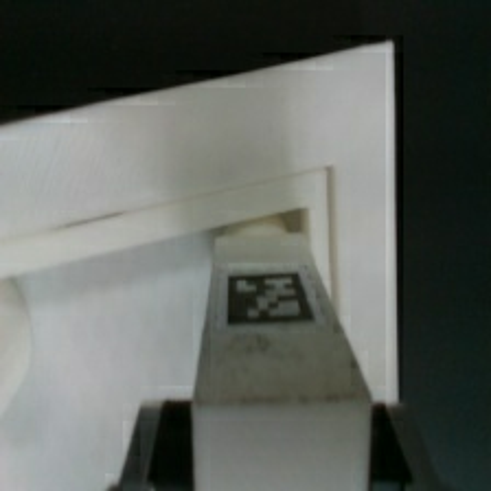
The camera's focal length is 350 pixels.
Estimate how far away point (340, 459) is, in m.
0.062
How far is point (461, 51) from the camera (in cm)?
13.8
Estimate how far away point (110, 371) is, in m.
0.153
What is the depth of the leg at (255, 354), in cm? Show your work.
Actual size ≈ 3.0 cm
Edge pixels: (200, 354), (354, 354)
Size in pixels = 354 − 200 = 154 px
Depth = focal length × actual size / size in pixels = 350 × 3.0 / 154 = 6.8 cm
